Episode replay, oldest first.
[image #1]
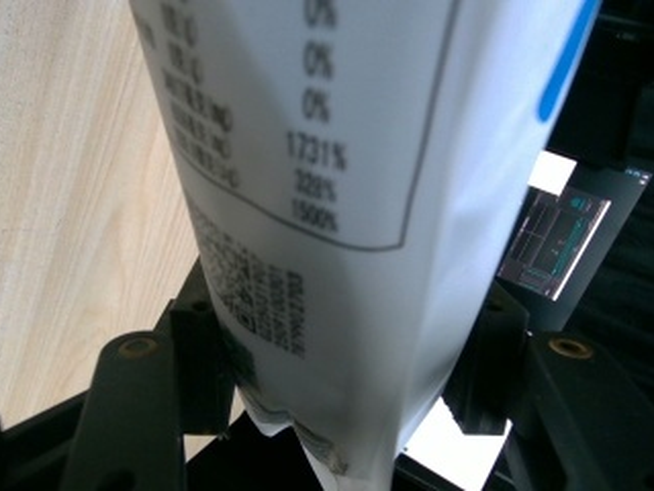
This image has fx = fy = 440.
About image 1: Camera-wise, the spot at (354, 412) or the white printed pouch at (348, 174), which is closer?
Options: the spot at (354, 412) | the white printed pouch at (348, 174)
the white printed pouch at (348, 174)
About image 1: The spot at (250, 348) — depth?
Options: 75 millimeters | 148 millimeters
75 millimeters
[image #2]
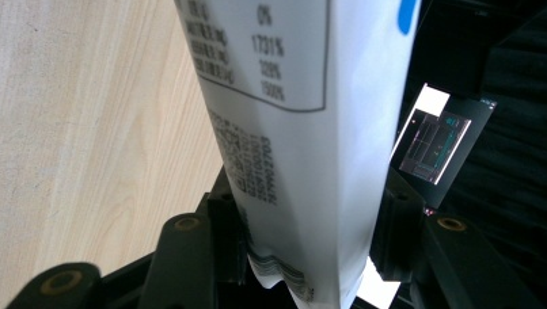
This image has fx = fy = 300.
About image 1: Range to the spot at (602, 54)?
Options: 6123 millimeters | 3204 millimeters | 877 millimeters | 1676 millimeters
1676 millimeters
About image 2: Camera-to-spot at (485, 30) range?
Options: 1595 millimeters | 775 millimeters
1595 millimeters
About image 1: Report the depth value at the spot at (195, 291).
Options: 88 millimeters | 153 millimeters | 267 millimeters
88 millimeters
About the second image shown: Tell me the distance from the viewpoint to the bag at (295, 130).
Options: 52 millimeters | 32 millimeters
52 millimeters
